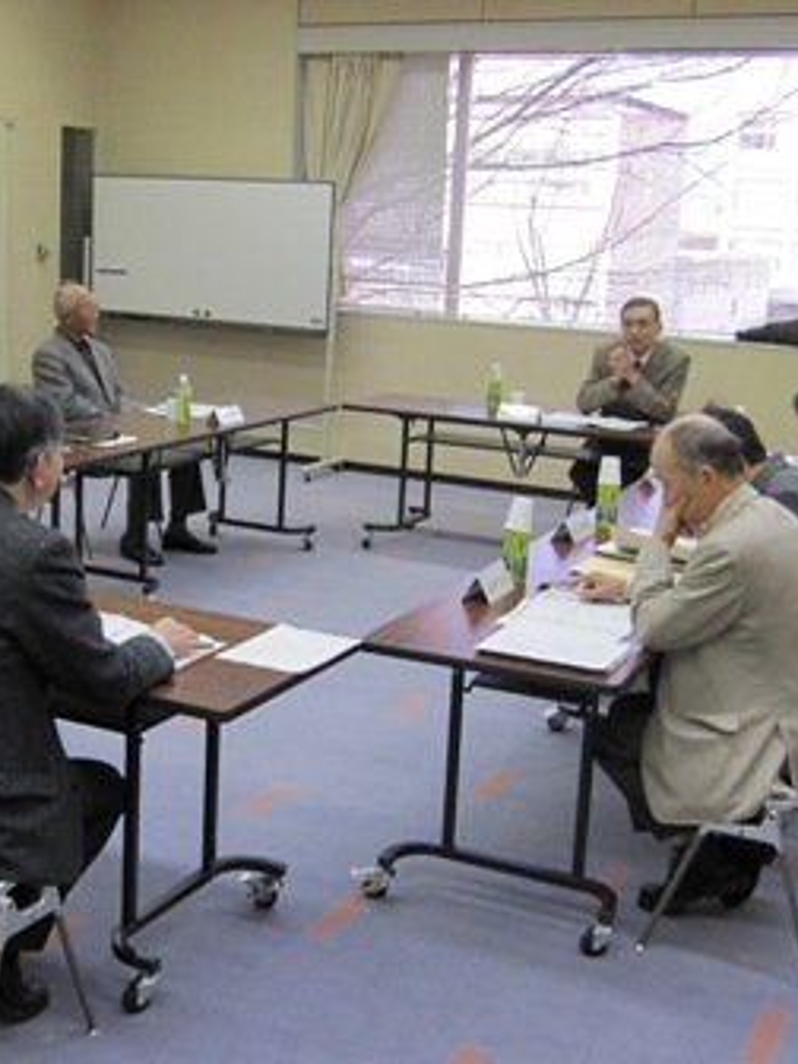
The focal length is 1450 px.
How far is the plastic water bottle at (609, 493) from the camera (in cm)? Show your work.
Opposite edges: (610, 456), (606, 539)
Real span ≈ 24.3 cm
Span in the image = √((610 − 606)² + (539 − 456)²) = 83 px
Distance from the camera = focal length × real span ÷ span in the image = 1450 × 24.3 ÷ 83 = 424.5 cm
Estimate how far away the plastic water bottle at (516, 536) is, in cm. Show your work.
Opposite edges: (521, 495), (513, 584)
Real span ≈ 22.1 cm
Span in the image = √((521 − 513)² + (584 − 495)²) = 89 px
Distance from the camera = focal length × real span ÷ span in the image = 1450 × 22.1 ÷ 89 = 360.1 cm
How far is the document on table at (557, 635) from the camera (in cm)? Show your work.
Opposite edges: (498, 623), (638, 646)
Real span ≈ 31.0 cm
Span in the image = √((638 − 498)² + (646 − 623)²) = 142 px
Distance from the camera = focal length × real span ÷ span in the image = 1450 × 31.0 ÷ 142 = 316.5 cm
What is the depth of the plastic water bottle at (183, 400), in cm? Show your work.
Opposite edges: (185, 373), (181, 428)
Real span ≈ 23.2 cm
Span in the image = √((185 − 181)² + (428 − 373)²) = 55 px
Distance from the camera = focal length × real span ÷ span in the image = 1450 × 23.2 ÷ 55 = 611.6 cm
